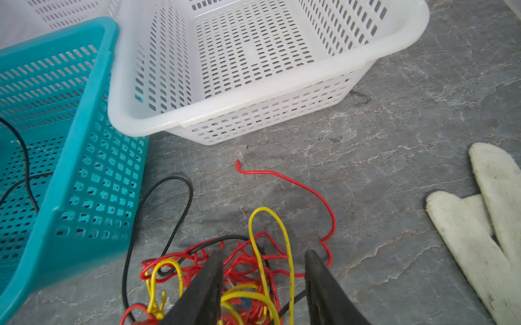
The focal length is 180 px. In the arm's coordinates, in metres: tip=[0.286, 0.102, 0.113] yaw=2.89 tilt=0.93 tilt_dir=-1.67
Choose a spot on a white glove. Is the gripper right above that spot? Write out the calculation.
White glove: at (449, 217)
Spot straight below the gripper: (280, 254)
Offset right in the picture ≈ 0.156 m
Offset up in the picture ≈ 0.029 m
Picture right, in the arm's axes = (cos(yaw), sin(yaw)) = (cos(2.89), sin(2.89)) = (-0.969, 0.249)
Picture up, in the arm's axes = (-sin(yaw), cos(yaw)) = (-0.249, -0.969)
Move = offset right × picture right + offset up × picture up = 0.156 × (-0.969, 0.249) + 0.029 × (-0.249, -0.969) = (-0.158, 0.011) m
New position = tip + move = (0.286, 0.102) + (-0.158, 0.011) = (0.128, 0.113) m
Length of the move = √((-0.158)² + 0.011²) = 0.158 m
Lined up (within 0.02 m)? 0.158 ≥ 0.02, so no
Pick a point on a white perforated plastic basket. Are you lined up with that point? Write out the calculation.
White perforated plastic basket: at (223, 68)
Spot straight below the gripper: (280, 254)
Offset right in the picture ≈ -0.079 m
Offset up in the picture ≈ 0.248 m
Picture right, in the arm's axes = (cos(yaw), sin(yaw)) = (cos(2.89), sin(2.89)) = (-0.969, 0.249)
Picture up, in the arm's axes = (-sin(yaw), cos(yaw)) = (-0.249, -0.969)
Move = offset right × picture right + offset up × picture up = -0.079 × (-0.969, 0.249) + 0.248 × (-0.249, -0.969) = (0.015, -0.260) m
New position = tip + move = (0.286, 0.102) + (0.015, -0.260) = (0.301, -0.158) m
Length of the move = √(0.015² + (-0.260)²) = 0.260 m
Lined up (within 0.02 m)? 0.260 ≥ 0.02, so no
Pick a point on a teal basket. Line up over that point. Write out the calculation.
Teal basket: at (55, 69)
Spot straight below the gripper: (280, 254)
Offset right in the picture ≈ -0.271 m
Offset up in the picture ≈ 0.199 m
Picture right, in the arm's axes = (cos(yaw), sin(yaw)) = (cos(2.89), sin(2.89)) = (-0.969, 0.249)
Picture up, in the arm's axes = (-sin(yaw), cos(yaw)) = (-0.249, -0.969)
Move = offset right × picture right + offset up × picture up = -0.271 × (-0.969, 0.249) + 0.199 × (-0.249, -0.969) = (0.213, -0.260) m
New position = tip + move = (0.286, 0.102) + (0.213, -0.260) = (0.499, -0.158) m
Length of the move = √(0.213² + (-0.260)²) = 0.336 m
Already lined up (within 0.02 m)? 0.336 ≥ 0.02, so no
